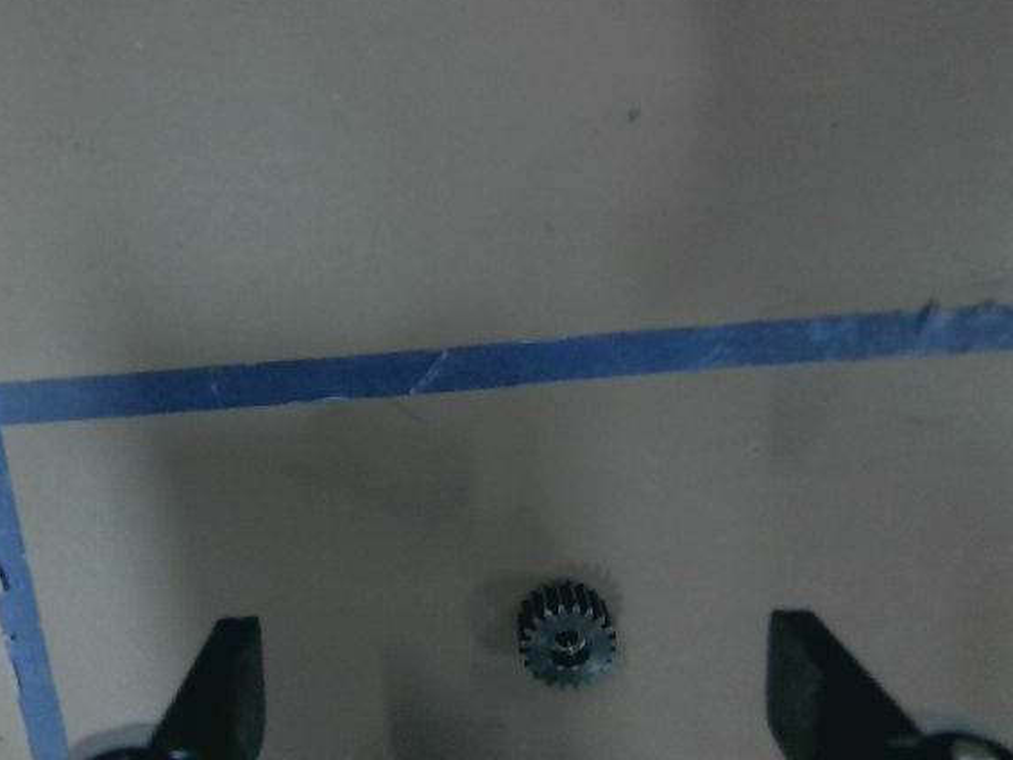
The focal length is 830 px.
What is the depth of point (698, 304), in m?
0.18
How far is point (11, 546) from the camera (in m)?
0.19
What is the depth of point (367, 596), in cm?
19.5
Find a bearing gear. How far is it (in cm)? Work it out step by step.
Pixel: (566, 621)
Endpoints: (566, 582), (566, 684)
Size in the image = 684 − 582 = 102 px
Physical size ≈ 2.2 cm
Distance = focal length × physical size / size in the image = 830 × 2.2 / 102 = 17.9 cm
